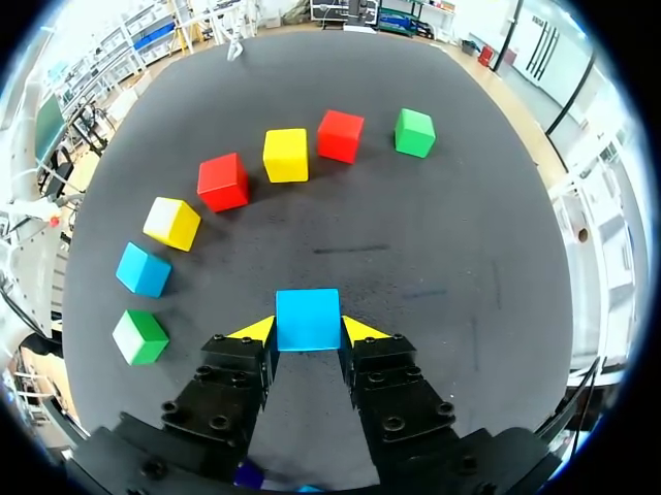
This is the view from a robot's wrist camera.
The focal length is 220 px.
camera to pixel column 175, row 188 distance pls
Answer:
0.170 metres.
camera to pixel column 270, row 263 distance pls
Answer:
0.145 metres.
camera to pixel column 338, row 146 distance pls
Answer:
0.159 metres.
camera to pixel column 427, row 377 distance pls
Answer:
0.115 metres.
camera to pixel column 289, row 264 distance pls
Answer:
0.145 metres.
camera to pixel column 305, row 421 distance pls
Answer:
0.107 metres.
